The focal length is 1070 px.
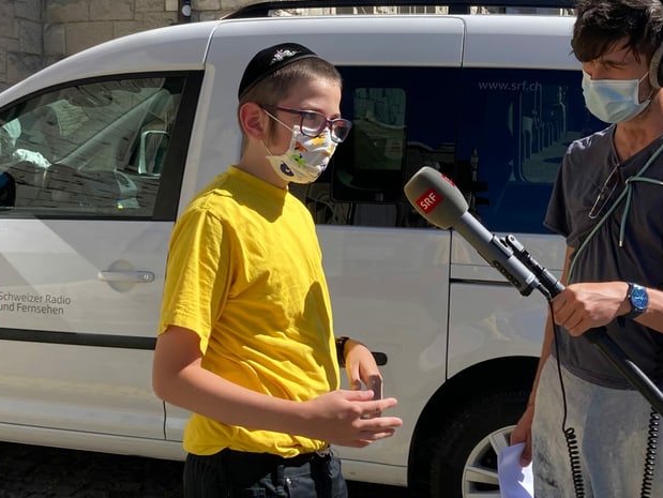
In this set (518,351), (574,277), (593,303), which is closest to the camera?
(593,303)

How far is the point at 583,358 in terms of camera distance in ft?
7.68

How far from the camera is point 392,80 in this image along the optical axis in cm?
410

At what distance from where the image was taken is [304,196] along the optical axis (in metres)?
4.11

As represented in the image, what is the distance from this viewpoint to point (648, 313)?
80.1 inches

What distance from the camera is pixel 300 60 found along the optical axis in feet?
7.27

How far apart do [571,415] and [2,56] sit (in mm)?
10425

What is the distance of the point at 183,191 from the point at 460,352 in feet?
4.13

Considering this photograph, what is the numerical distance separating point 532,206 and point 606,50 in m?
1.72

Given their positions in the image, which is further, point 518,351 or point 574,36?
point 518,351

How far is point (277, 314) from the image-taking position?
215 centimetres

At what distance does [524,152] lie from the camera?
3.95 m

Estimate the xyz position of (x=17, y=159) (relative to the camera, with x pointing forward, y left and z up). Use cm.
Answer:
(456, 134, 38)

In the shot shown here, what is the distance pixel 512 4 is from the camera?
13.9ft

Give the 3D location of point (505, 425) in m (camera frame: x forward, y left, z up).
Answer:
(3.95, -0.64, -0.65)

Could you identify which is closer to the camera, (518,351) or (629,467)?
(629,467)

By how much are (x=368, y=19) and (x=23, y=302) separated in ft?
5.93

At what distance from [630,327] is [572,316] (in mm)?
329

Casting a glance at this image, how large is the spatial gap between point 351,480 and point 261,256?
2.40 meters

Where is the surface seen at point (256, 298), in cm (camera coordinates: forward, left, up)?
(212, 15, -10)

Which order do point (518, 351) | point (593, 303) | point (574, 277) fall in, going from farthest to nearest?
point (518, 351) > point (574, 277) > point (593, 303)

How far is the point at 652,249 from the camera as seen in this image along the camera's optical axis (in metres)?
2.21
